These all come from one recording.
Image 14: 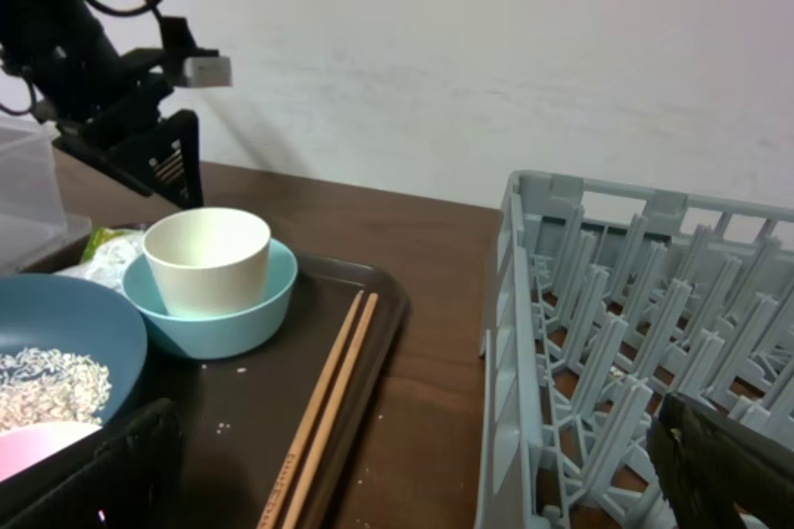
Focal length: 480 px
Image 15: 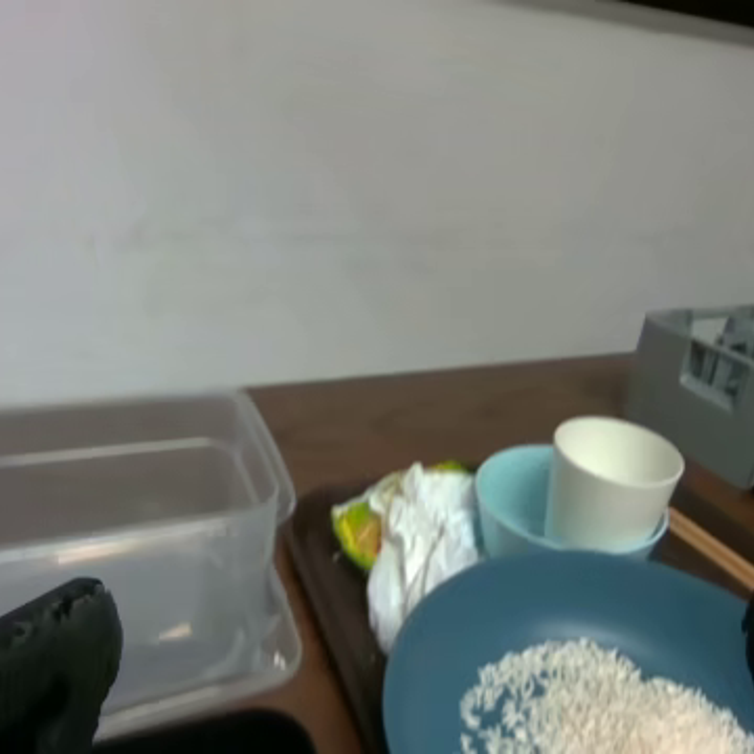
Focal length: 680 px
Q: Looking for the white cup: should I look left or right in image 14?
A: Left.
